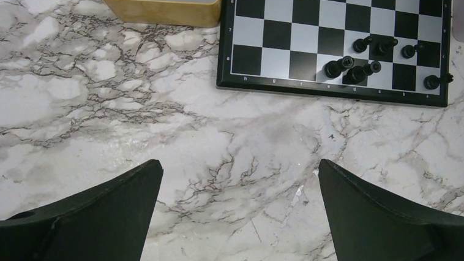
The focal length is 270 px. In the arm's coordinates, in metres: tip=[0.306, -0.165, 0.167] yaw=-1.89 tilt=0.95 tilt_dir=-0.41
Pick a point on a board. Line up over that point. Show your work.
Board: at (294, 22)
Where the gripper would land: (226, 158)
Gap right in the image ~ 0.073 m
Gap up in the image ~ 0.151 m
Image right, in the arm's axes = (cos(yaw), sin(yaw)) = (cos(-1.89), sin(-1.89)) = (-0.314, -0.949)
Image up, in the arm's axes = (-sin(yaw), cos(yaw)) = (0.949, -0.314)
Move = gap right * image right + gap up * image up = 0.073 * (-0.314, -0.949) + 0.151 * (0.949, -0.314) = (0.120, -0.117) m
Goal = tip + move = (0.306, -0.165) + (0.120, -0.117) = (0.426, -0.282) m
Length of the move = sqrt(0.120**2 + (-0.117)**2) = 0.168 m
Already lined up (within 0.02 m)? 0.168 >= 0.02, so no
